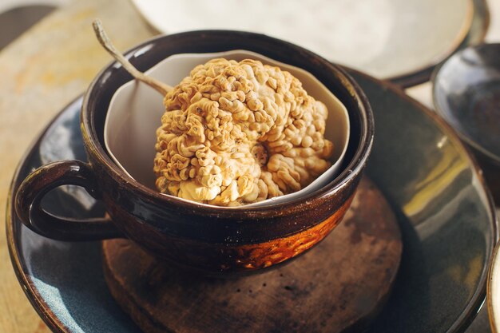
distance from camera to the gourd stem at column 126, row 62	34.4 cm
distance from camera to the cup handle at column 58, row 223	32.8 cm
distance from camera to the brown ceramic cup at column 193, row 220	29.6 cm
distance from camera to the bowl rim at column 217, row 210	29.4 cm
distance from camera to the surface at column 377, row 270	35.6 cm
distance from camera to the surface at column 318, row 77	36.3 cm
